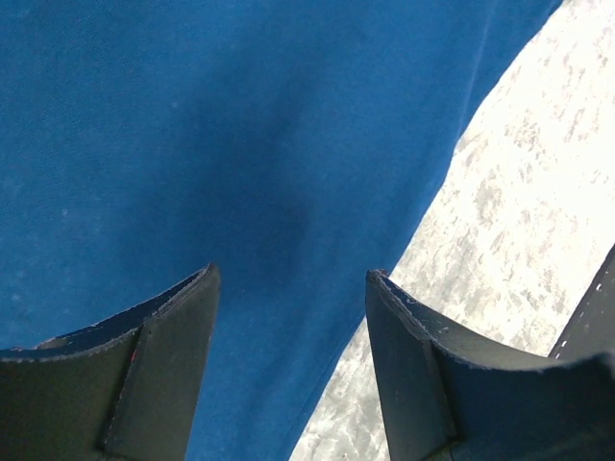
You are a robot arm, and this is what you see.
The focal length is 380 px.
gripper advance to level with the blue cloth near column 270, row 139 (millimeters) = 77
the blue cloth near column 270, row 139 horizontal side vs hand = left
